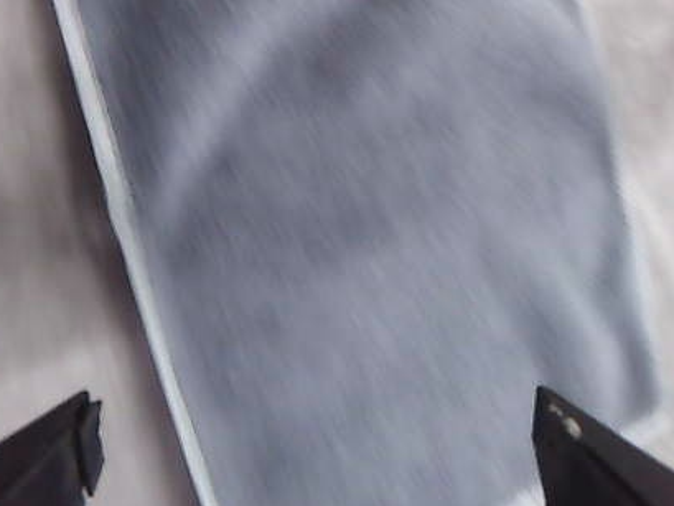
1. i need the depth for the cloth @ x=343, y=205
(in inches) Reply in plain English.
From where the picture was taken, the cloth @ x=343, y=205 is about 9.2 inches away.
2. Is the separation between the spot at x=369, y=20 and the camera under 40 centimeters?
yes
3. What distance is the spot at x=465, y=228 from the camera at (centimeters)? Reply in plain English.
Relative to the camera, the spot at x=465, y=228 sits at a depth of 26.7 centimeters.
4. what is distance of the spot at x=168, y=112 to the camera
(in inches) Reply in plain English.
In this image, the depth of the spot at x=168, y=112 is roughly 8.0 inches.
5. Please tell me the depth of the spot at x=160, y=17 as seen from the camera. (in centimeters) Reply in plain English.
Measured from the camera, the spot at x=160, y=17 is 20.5 centimeters away.
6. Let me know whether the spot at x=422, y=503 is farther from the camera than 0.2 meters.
yes
